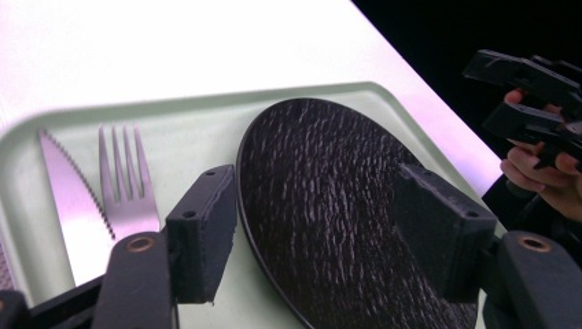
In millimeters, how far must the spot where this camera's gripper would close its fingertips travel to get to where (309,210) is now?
96

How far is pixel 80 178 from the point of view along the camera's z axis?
155 mm

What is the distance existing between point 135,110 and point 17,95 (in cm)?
5.9

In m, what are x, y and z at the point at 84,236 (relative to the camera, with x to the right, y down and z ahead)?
(-0.099, 0.034, 0.142)

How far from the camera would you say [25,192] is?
140 mm

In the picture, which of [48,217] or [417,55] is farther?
[417,55]

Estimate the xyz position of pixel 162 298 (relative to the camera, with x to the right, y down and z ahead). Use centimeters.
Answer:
(-2.1, 2.1, 4.7)

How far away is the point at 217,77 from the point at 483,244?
0.785 ft

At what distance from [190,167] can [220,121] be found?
0.169 feet

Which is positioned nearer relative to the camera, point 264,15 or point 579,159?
point 579,159

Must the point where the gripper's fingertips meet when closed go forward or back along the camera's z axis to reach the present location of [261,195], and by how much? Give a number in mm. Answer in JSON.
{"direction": "forward", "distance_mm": 70}

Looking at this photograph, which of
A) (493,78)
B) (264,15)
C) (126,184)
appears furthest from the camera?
(264,15)

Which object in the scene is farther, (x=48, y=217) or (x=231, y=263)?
(x=231, y=263)

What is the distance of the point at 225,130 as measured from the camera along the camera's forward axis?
0.741 ft

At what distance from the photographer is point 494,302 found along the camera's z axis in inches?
2.46

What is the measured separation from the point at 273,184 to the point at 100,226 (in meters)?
0.099

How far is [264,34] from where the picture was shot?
0.343m

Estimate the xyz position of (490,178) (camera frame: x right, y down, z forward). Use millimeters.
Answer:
(285, 20, 423)

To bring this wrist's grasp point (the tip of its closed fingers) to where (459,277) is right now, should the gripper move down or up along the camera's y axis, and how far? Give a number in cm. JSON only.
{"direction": "down", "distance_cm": 2.0}

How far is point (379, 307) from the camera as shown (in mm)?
186

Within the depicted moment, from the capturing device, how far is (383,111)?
1.228ft

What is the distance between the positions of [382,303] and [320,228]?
0.199ft

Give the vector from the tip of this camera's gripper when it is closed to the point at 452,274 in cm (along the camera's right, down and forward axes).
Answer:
(2.9, 1.9, -4.2)

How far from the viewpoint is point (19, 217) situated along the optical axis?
0.434 feet

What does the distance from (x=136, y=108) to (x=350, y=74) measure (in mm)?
286

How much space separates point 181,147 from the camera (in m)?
0.198

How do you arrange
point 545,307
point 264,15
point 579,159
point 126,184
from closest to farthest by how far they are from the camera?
point 545,307 < point 126,184 < point 579,159 < point 264,15
